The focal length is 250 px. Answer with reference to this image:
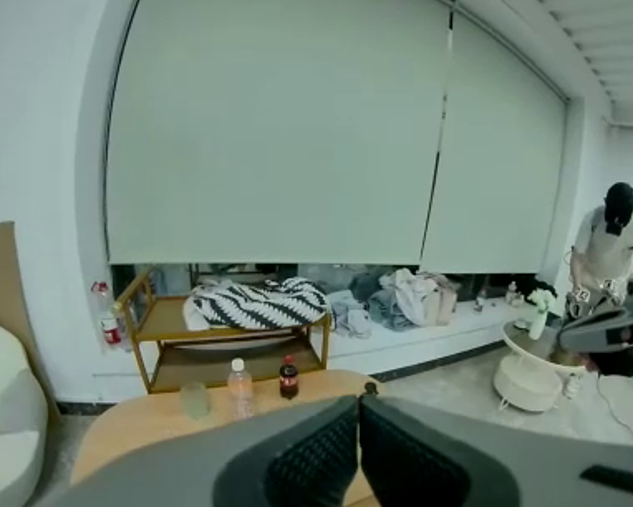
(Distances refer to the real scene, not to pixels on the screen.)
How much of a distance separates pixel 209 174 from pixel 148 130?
1.133ft

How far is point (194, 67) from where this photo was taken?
0.958 meters

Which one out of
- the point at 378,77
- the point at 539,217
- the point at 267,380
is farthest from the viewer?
the point at 539,217

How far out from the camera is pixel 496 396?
122.9 cm

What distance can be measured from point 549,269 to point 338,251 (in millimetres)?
2328

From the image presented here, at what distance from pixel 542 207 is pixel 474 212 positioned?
1033 millimetres

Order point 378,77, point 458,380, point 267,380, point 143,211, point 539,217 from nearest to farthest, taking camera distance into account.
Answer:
point 267,380 < point 143,211 < point 378,77 < point 458,380 < point 539,217

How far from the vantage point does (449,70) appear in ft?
4.091

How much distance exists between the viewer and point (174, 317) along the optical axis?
83.8cm

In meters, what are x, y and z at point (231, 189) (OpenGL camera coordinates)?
(-0.391, 0.292, -1.136)

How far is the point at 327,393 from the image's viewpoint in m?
0.792

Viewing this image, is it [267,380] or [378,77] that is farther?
[378,77]

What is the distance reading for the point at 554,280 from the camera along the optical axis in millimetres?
1859

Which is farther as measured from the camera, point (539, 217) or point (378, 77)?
point (539, 217)

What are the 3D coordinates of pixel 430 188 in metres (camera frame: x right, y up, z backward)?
(0.676, 0.411, -1.406)

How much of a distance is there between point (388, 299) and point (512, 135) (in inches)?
63.30

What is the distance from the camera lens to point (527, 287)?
186.2 centimetres

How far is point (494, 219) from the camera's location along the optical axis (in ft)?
5.342

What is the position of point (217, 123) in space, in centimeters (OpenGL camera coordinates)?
(-44.6, 57.6, -105.1)

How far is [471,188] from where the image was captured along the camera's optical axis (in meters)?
1.495

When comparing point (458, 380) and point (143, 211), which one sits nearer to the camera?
point (143, 211)

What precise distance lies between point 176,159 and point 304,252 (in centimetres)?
73.7

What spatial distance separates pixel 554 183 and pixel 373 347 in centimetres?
238.5
